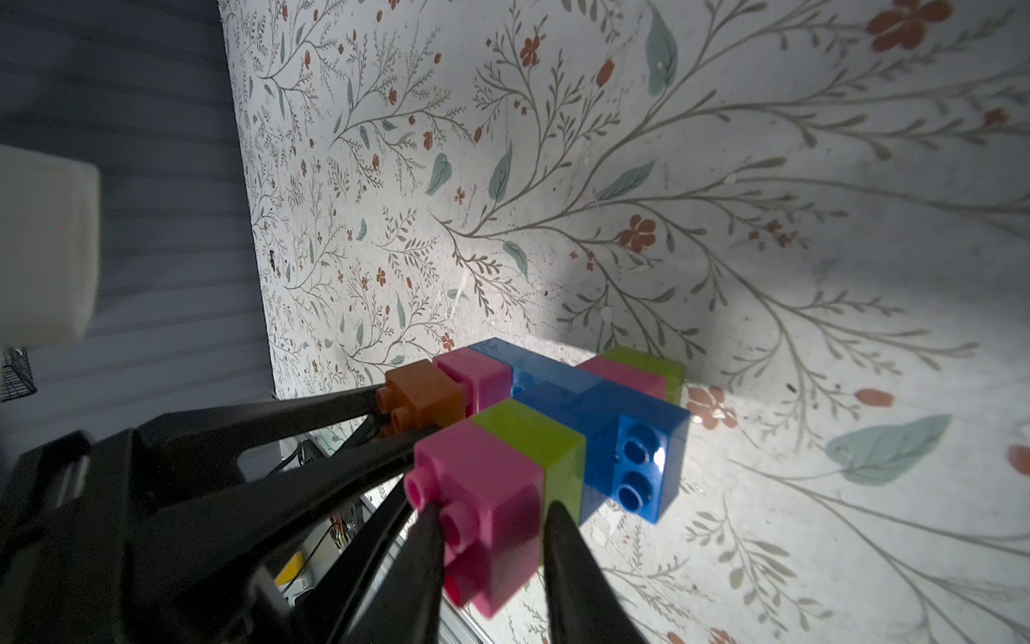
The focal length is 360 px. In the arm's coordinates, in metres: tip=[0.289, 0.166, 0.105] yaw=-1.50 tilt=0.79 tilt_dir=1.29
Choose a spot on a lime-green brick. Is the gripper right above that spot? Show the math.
Lime-green brick: pixel (552, 444)
Spot straight below the gripper: (502, 520)
Gap right in the picture ≈ 0.003 m
Gap up in the picture ≈ 0.016 m
Picture right, in the arm's axes = (cos(yaw), sin(yaw)) = (cos(-1.50), sin(-1.50)) = (0.071, -0.997)
Picture up, in the arm's axes = (-sin(yaw), cos(yaw)) = (0.997, 0.071)
Move = gap right × picture right + gap up × picture up = 0.003 × (0.071, -0.997) + 0.016 × (0.997, 0.071) = (0.016, -0.002) m
Goal = tip + move = (0.289, 0.166) + (0.016, -0.002) = (0.305, 0.164) m
Distance to move = √(0.016² + (-0.002)²) = 0.016 m
Lined up (within 0.02 m)? 0.016 < 0.02, so yes
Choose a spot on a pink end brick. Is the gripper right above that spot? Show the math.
Pink end brick: pixel (484, 481)
Spot straight below the gripper: (502, 520)
Gap right in the picture ≈ 0.000 m
Gap up in the picture ≈ 0.015 m
Picture right, in the arm's axes = (cos(yaw), sin(yaw)) = (cos(-1.50), sin(-1.50)) = (0.071, -0.997)
Picture up, in the arm's axes = (-sin(yaw), cos(yaw)) = (0.997, 0.071)
Move = gap right × picture right + gap up × picture up = 0.000 × (0.071, -0.997) + 0.015 × (0.997, 0.071) = (0.015, 0.001) m
Goal = tip + move = (0.289, 0.166) + (0.015, 0.001) = (0.304, 0.167) m
Distance to move = √(0.015² + 0.001²) = 0.015 m
Lined up (within 0.02 m)? 0.015 < 0.02, so yes
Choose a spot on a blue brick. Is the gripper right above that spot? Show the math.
Blue brick: pixel (534, 370)
Spot straight below the gripper: (502, 520)
Gap right in the picture ≈ -0.030 m, after correcting for the viewing angle (in raw pixels, the point is right of the landing spot)
Gap up in the picture ≈ 0.019 m
Picture right, in the arm's axes = (cos(yaw), sin(yaw)) = (cos(-1.50), sin(-1.50)) = (0.071, -0.997)
Picture up, in the arm's axes = (-sin(yaw), cos(yaw)) = (0.997, 0.071)
Move = gap right × picture right + gap up × picture up = -0.030 × (0.071, -0.997) + 0.019 × (0.997, 0.071) = (0.017, 0.031) m
Goal = tip + move = (0.289, 0.166) + (0.017, 0.031) = (0.306, 0.197) m
Distance to move = √(0.017² + 0.031²) = 0.035 m
Lined up (within 0.02 m)? 0.035 ≥ 0.02, so no
